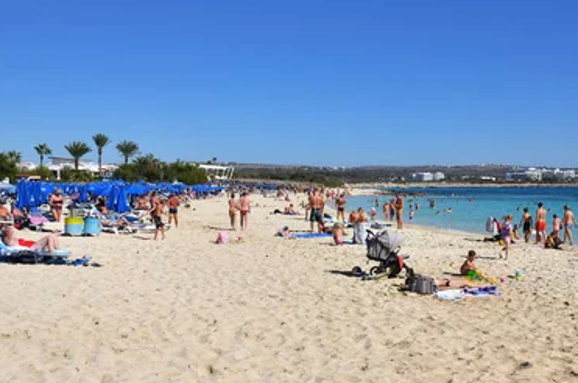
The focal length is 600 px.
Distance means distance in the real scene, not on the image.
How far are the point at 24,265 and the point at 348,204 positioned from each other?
54.1m

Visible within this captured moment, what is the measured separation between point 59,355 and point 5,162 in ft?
236

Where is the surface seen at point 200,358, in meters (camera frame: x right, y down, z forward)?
(-0.84, 1.59, 5.65)

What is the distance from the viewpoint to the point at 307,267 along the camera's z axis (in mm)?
12133

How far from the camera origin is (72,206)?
24183mm

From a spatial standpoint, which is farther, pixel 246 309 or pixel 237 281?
pixel 237 281

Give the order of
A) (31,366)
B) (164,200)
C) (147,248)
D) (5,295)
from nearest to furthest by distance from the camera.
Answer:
(31,366), (5,295), (147,248), (164,200)

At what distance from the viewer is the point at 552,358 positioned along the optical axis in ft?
20.0

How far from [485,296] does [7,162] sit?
71318 millimetres

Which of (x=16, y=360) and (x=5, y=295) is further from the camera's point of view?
(x=5, y=295)

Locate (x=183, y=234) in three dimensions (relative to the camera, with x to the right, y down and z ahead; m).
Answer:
(-3.29, 1.35, 18.83)

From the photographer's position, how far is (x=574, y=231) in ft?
98.0

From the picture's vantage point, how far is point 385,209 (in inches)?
1407

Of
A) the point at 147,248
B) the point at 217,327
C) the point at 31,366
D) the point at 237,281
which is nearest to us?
the point at 31,366

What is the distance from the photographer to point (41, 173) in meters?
76.6

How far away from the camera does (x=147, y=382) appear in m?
4.98

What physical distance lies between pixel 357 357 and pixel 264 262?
22.4 ft

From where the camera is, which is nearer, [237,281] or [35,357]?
[35,357]

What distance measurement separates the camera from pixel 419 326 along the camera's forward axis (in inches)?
287

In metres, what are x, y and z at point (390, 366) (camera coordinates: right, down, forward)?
(0.96, 1.67, 5.64)

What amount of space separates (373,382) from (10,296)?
534 cm

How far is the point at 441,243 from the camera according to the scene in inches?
753

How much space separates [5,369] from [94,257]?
24.9 ft
